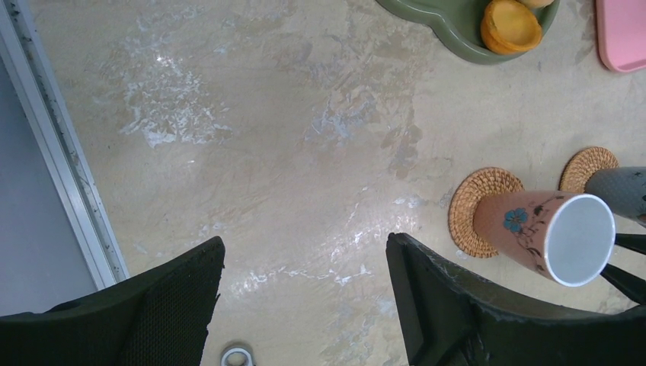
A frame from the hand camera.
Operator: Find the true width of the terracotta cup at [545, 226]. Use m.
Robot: 0.073 metres
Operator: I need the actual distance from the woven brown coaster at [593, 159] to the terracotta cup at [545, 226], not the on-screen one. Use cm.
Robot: 21.9 centimetres
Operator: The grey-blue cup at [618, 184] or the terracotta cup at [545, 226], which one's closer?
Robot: the terracotta cup
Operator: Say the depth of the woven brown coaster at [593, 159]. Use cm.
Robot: 40.9 centimetres
